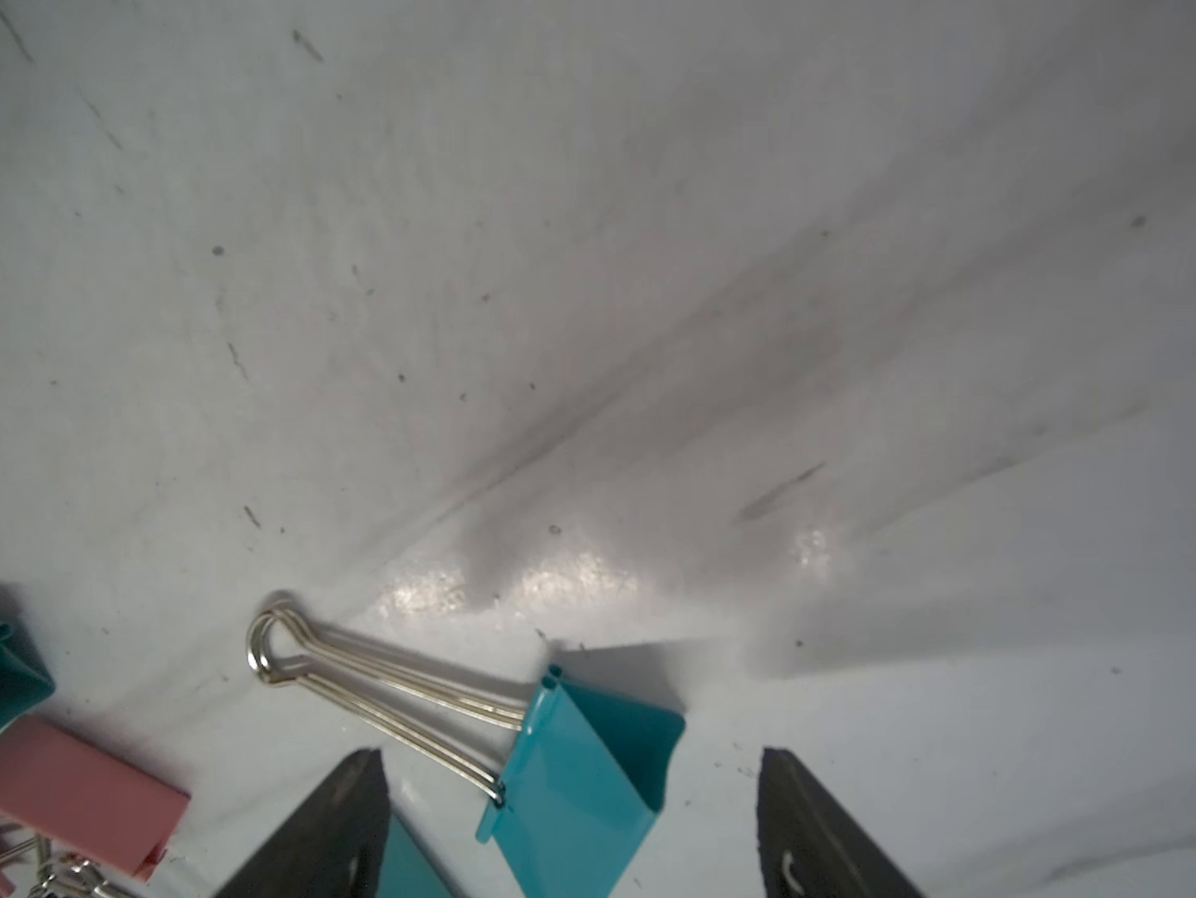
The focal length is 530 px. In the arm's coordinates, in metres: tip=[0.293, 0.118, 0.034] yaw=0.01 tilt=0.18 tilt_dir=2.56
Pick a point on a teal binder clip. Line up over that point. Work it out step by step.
Teal binder clip: pixel (584, 798)
Where the gripper would land: (583, 735)
Offset right in the picture ≈ 0.001 m
Offset up in the picture ≈ -0.012 m
Picture right, in the arm's axes = (cos(yaw), sin(yaw)) = (cos(0.01), sin(0.01)) = (1.000, 0.010)
Picture up, in the arm's axes = (-sin(yaw), cos(yaw)) = (-0.010, 1.000)
Move = offset right × picture right + offset up × picture up = 0.001 × (1.000, 0.010) + (-0.012) × (-0.010, 1.000) = (0.001, -0.012) m
Target = tip + move = (0.293, 0.118) + (0.001, -0.012) = (0.294, 0.106) m
Distance to move = √(0.001² + (-0.012)²) = 0.012 m
Lined up before moving (within 0.02 m)? 0.012 < 0.02, so yes
